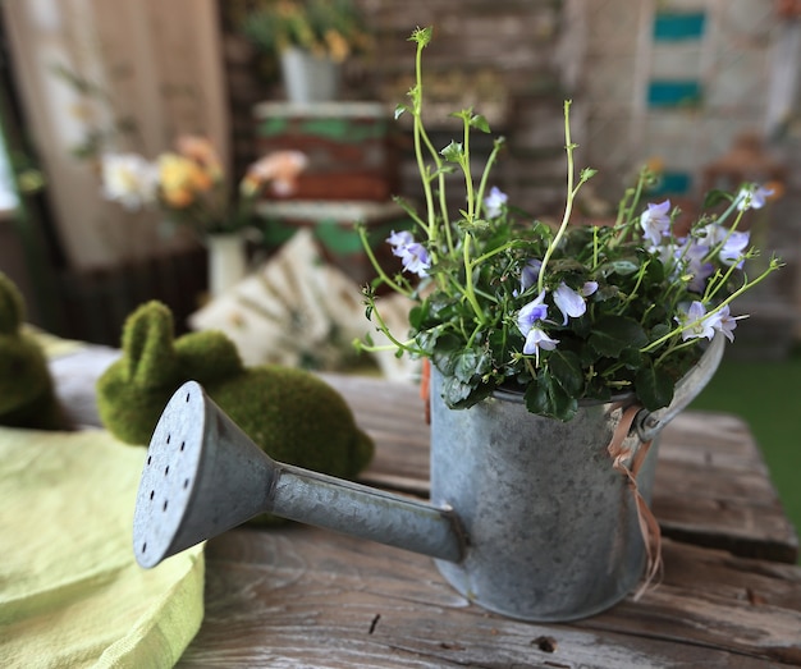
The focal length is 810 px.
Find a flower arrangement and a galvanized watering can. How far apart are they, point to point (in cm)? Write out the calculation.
Flower arrangement: at (561, 282), depth ≈ 38.8 cm
Galvanized watering can: at (476, 514), depth ≈ 44.5 cm
Difference in the image plane ≈ 12.9 cm
Depth difference = 44.5 - 38.8 = 5.7 cm
Straight-line distance = √(difference in the image plane² + depth difference²) = √(12.9² + 5.7²) = 14.1 cm
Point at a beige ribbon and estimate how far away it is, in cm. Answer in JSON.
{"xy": [640, 502], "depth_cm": 44.5}
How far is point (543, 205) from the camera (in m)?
1.988
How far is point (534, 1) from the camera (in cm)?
186.4
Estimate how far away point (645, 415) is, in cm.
41.8
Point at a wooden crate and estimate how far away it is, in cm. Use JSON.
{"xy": [334, 147], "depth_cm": 155.9}
